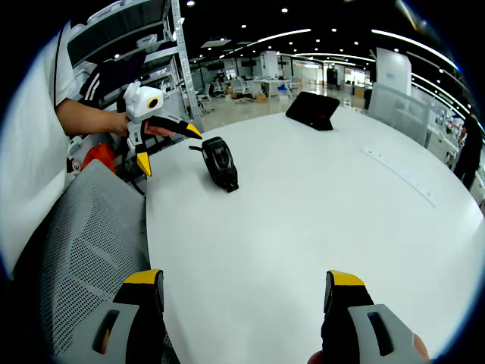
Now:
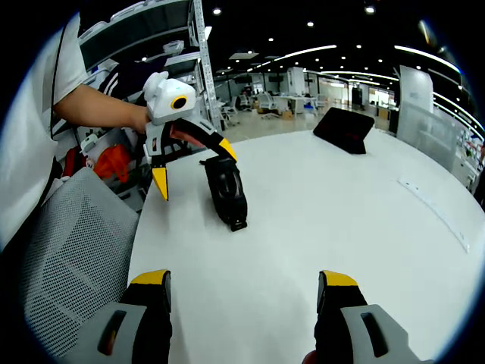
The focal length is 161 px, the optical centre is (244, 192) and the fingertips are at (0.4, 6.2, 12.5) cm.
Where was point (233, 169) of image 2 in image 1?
[225, 146]
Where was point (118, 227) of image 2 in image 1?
[129, 208]
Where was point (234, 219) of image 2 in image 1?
[229, 183]
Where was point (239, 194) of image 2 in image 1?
[231, 165]
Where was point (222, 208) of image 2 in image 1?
[218, 176]
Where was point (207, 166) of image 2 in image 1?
[204, 147]
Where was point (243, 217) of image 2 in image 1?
[235, 181]
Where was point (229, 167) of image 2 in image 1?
[223, 145]
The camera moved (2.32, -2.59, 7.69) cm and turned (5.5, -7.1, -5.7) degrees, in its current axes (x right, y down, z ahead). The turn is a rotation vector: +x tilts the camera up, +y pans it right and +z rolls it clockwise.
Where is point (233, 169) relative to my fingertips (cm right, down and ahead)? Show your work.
In image 1: (225, 146)
Lens distortion: small
With the camera's turn undone = (225, 146) rotated by (-5.5, 7.1, 5.7) degrees = (249, 162)
Shift in x = 249 - 233 = 16 px
Pixels from centre = 249 - 244 = 5 px
Depth = (focal length * move right - pixels from centre * move ahead) / shift = (161 * 2.32 - 5 * 7.69) / 16 = (373.52 - 38.45) / 16 = 335.07 / 16 = 20.9 cm
Right of the camera = (x - centre x) * depth / focal length = (233 - 244) * 20.9 / 161 = -1.4 cm
Down from the camera = (y - centre y) * depth / focal length = (169 - 192) * 20.9 / 161 = -3.0 cm
Offset = (right, down, depth) - fingertips = (-1.4, -3.0, 20.9) - (0.4, 6.2, 12.5) = (-1.8, -9.2, 8.4) cm
Would the fingertips close on that exact spot? no
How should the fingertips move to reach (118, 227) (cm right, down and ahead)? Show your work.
In image 1: (129, 208)
Lens distortion: too large to triangulate
Depth ~ 22.5 cm
Right of the camera ~ -23.3 cm
Down from the camera ~ 6.5 cm
Offset = (right, down, depth) - fingertips = (-23.3, 6.5, 22.5) - (0.4, 6.2, 12.5) = (-23.7, 0.3, 10.0) cm
Would the fingertips close on that exact spot? no
